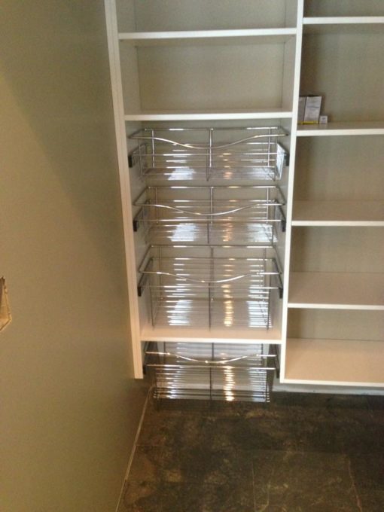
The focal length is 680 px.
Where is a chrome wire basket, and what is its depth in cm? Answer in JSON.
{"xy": [210, 153], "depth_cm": 247.3}
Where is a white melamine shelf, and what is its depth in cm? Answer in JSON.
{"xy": [208, 37], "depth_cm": 222.4}
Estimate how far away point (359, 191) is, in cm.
264.3
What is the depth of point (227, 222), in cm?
273.9
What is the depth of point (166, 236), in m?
2.760
